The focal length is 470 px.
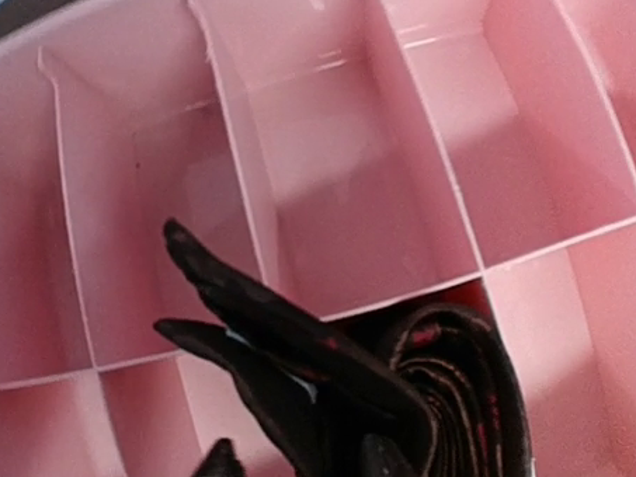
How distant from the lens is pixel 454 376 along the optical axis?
0.406ft

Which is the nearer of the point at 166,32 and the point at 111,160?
the point at 166,32

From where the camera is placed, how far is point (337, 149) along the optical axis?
200mm

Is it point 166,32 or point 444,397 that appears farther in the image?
point 166,32

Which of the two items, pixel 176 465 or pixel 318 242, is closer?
pixel 176 465

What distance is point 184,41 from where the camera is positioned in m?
0.161

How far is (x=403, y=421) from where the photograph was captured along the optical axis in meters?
0.095

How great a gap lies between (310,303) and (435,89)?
109 millimetres

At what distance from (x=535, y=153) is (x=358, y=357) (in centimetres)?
14.6

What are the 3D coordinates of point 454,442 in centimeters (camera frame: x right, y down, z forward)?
(3.9, 5.8, 12.1)

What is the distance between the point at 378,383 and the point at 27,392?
0.494 ft

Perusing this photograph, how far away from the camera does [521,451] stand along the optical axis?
0.113 meters

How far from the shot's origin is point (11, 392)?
0.151 m

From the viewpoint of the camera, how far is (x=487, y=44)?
0.200 meters

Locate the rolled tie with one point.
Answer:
(452, 413)

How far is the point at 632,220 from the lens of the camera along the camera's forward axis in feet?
0.408

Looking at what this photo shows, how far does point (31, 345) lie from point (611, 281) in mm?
234

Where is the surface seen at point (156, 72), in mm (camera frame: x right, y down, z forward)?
(-65, -66, 174)
